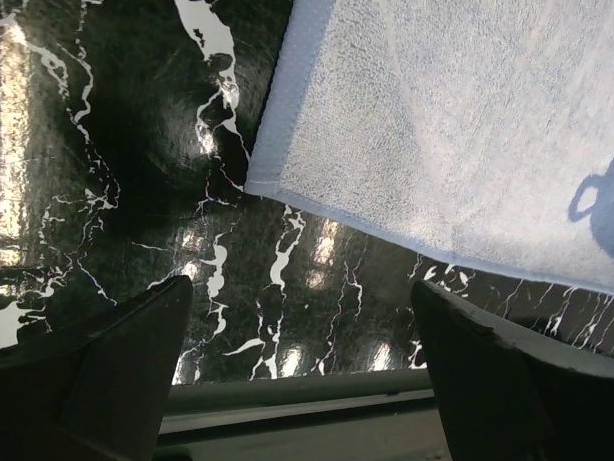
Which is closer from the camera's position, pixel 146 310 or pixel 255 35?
pixel 146 310

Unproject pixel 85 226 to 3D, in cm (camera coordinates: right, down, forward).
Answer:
(-9.2, -0.2, 16.1)

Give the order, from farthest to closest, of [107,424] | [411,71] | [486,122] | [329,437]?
[329,437] → [486,122] → [411,71] → [107,424]

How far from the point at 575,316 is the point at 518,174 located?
19.4 centimetres

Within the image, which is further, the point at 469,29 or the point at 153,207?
the point at 469,29

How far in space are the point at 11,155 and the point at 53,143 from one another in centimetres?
1.5

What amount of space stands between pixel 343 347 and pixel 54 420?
20.1cm

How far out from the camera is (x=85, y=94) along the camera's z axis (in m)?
0.144

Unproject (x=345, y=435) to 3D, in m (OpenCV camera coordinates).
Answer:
(0.029, 0.152, 0.285)

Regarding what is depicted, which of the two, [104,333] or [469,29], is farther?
[469,29]

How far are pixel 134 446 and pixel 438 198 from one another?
197 mm

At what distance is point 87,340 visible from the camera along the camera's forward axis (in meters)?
0.080

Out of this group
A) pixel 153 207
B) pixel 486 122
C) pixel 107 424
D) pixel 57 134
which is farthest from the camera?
pixel 486 122

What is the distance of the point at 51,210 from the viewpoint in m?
0.154

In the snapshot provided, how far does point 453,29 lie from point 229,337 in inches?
7.74

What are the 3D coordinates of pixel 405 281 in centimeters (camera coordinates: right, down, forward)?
(6.3, 3.3, 25.0)

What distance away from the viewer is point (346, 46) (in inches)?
6.92

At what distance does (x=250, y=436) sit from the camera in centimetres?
24.6

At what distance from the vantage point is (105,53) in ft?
0.464

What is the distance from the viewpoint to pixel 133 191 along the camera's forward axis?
164mm

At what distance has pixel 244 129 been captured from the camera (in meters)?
0.172

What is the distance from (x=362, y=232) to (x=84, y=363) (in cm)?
16.6

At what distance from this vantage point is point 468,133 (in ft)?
0.733
